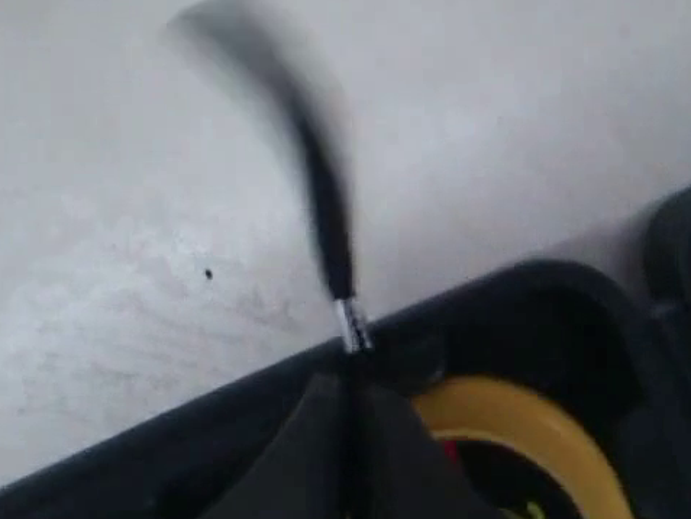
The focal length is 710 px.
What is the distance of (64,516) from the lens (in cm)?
13.0

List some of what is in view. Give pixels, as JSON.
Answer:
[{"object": "black cord", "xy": [329, 221]}]

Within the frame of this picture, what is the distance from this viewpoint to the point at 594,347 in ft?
0.44

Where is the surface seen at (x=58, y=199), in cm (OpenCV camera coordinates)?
(-6.3, -1.3, 15.5)

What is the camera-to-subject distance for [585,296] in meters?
0.12

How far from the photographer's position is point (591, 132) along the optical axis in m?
0.15

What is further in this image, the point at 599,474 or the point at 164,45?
the point at 164,45

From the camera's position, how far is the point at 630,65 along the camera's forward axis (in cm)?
14.9

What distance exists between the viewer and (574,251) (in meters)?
0.15

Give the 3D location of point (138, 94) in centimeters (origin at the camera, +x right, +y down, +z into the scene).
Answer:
(-4.5, -3.6, 15.5)

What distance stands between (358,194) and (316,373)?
1.66 inches

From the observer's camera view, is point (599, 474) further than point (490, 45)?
No

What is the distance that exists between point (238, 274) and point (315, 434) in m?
0.06

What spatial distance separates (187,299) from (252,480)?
76 mm

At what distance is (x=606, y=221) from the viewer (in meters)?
0.15

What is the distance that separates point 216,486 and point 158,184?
0.06 meters

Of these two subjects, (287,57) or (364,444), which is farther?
(287,57)

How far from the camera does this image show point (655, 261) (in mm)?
133
